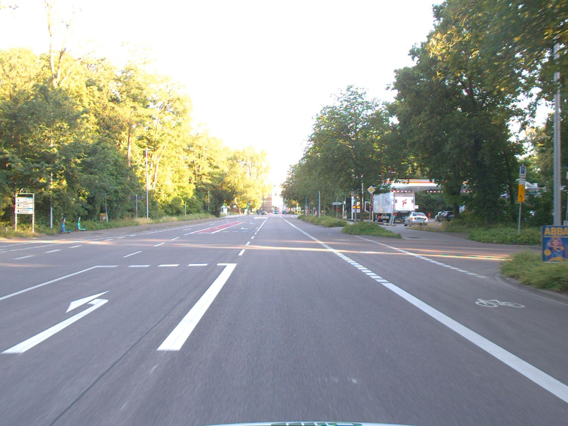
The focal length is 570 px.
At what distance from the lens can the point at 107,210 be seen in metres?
56.6

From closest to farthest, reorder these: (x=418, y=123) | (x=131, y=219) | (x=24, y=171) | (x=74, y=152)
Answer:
(x=24, y=171) < (x=74, y=152) < (x=418, y=123) < (x=131, y=219)

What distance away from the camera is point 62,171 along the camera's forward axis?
40.9 meters

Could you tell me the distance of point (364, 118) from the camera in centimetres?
3871

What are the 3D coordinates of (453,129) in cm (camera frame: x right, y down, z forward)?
(1077, -506, 3643)

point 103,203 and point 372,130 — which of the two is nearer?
point 372,130

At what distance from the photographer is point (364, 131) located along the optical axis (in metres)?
39.6

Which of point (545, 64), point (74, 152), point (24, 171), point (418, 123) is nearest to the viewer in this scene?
point (545, 64)

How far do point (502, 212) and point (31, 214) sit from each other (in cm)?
3337

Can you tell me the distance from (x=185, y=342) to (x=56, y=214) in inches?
1476

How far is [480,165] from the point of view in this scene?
3978 cm

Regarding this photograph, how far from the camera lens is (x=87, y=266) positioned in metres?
16.4

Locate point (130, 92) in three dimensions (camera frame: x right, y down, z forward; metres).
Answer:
(-20.47, -15.30, 76.61)

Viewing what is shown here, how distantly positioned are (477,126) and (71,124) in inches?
1087

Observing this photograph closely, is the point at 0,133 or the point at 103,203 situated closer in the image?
the point at 0,133

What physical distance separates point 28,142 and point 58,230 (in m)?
6.44

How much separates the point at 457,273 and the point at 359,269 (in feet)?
8.32

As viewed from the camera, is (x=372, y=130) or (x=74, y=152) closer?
(x=74, y=152)

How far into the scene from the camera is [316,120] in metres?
41.0

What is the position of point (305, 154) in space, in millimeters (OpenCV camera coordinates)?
(1592, -4055, 41973)

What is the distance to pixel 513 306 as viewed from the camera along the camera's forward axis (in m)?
9.76

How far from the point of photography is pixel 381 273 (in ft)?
47.4

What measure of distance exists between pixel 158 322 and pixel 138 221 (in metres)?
55.6
